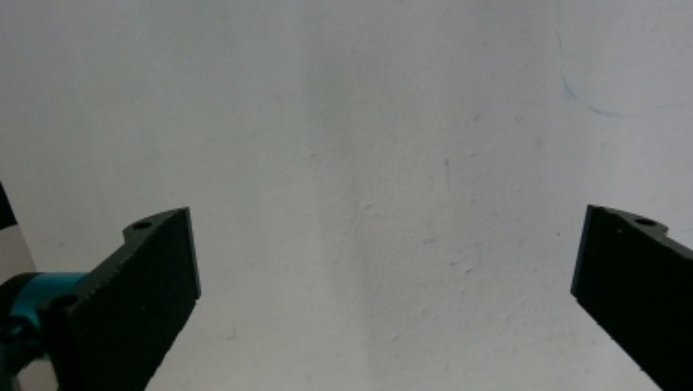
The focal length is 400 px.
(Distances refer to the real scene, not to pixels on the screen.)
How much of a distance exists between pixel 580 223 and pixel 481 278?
6.2 cm

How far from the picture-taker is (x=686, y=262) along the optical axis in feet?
0.225

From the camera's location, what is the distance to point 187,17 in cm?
19.4

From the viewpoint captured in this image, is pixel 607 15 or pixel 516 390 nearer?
pixel 607 15

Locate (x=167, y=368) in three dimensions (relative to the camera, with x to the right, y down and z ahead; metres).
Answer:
(-0.111, 0.107, 0.242)

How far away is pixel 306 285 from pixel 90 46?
0.169 m

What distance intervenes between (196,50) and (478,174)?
160 millimetres

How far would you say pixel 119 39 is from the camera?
196mm

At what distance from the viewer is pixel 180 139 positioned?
0.209m

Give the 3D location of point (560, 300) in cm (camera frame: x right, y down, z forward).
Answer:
(12.6, 6.2, 23.5)

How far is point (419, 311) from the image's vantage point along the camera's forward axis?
0.235 m

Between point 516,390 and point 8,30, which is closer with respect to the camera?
point 8,30

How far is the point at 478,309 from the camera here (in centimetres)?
23.6

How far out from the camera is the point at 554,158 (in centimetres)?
21.4

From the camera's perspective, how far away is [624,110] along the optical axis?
0.208 meters

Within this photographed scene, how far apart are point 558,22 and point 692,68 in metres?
0.074

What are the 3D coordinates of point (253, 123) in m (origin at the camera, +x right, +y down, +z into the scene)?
(-0.049, -0.038, 0.207)

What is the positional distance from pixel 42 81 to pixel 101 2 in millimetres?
51

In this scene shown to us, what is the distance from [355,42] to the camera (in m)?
0.198

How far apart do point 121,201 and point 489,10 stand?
21.7 centimetres
